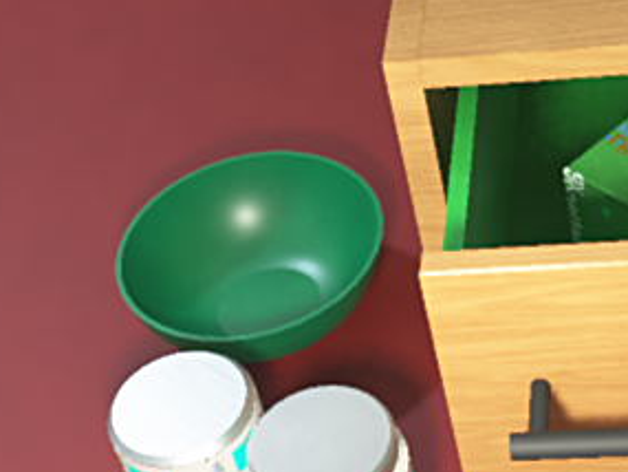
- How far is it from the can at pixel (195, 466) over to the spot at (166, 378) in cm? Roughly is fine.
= 6
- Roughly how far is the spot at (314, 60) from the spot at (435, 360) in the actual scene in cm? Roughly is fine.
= 31
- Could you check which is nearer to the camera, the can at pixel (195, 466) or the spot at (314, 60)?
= can at pixel (195, 466)
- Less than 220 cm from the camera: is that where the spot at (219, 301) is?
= yes
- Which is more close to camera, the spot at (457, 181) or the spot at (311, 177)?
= spot at (457, 181)
